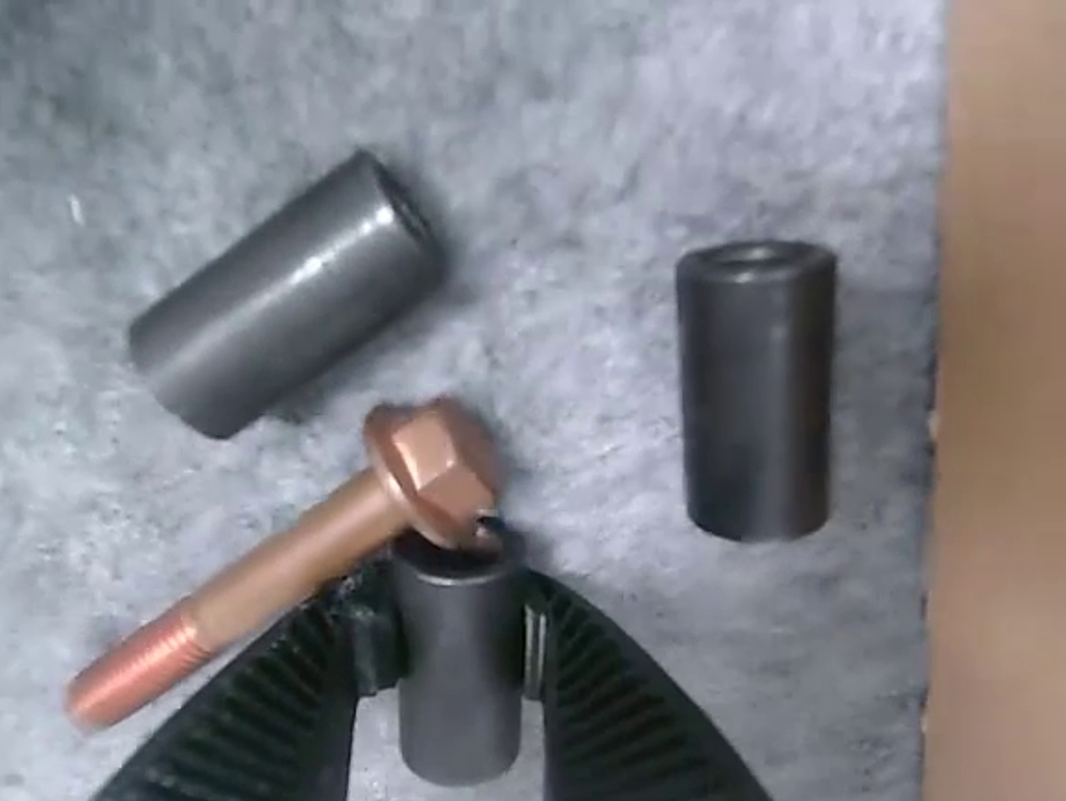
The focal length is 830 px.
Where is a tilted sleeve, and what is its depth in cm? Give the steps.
Position in the image: (283, 298)
Opposite edges: (242, 240), (332, 362)
Size in pixels = sqrt((332 - 242)^2 + (362 - 240)^2) = 152 px
Physical size ≈ 1.6 cm
Depth = focal length * physical size / size in pixels = 830 * 1.6 / 152 = 8.7 cm
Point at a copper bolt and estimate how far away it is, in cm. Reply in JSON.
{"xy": [283, 563], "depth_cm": 10.9}
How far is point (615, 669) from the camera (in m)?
0.100
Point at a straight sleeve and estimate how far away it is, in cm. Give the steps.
Position in the image: (757, 392)
Opposite edges: (756, 240), (756, 541)
Size in pixels = 541 - 240 = 301 px
Physical size ≈ 3.6 cm
Depth = focal length * physical size / size in pixels = 830 * 3.6 / 301 = 9.9 cm
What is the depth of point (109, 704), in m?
0.120
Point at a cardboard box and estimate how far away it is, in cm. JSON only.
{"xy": [1002, 445], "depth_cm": 9.7}
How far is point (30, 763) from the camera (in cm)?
13.5
